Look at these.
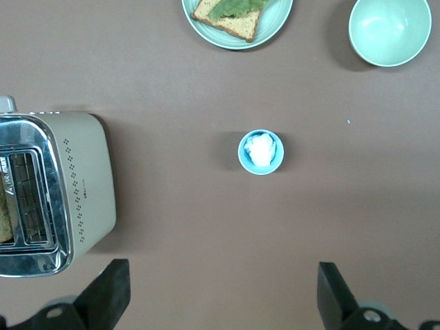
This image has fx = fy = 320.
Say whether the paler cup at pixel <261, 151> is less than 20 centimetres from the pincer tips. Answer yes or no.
no

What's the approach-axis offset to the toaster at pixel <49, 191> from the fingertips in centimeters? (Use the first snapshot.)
30.2 centimetres

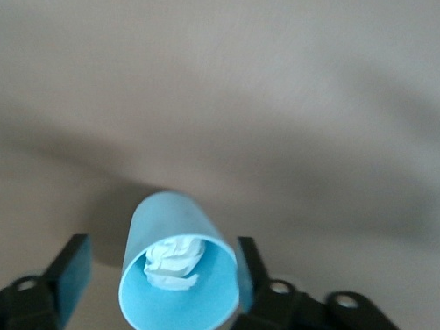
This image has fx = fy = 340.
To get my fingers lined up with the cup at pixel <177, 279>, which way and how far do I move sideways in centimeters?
0.6 centimetres to the right

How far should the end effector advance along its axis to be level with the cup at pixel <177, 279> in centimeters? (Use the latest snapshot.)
6.4 centimetres

